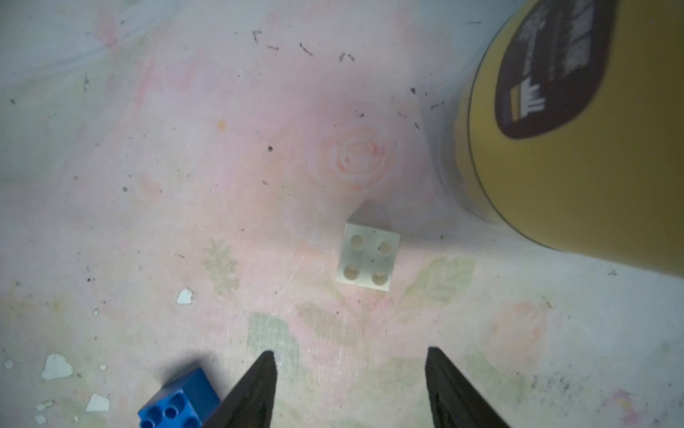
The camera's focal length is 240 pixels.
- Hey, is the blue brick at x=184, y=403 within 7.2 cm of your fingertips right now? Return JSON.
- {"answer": false}
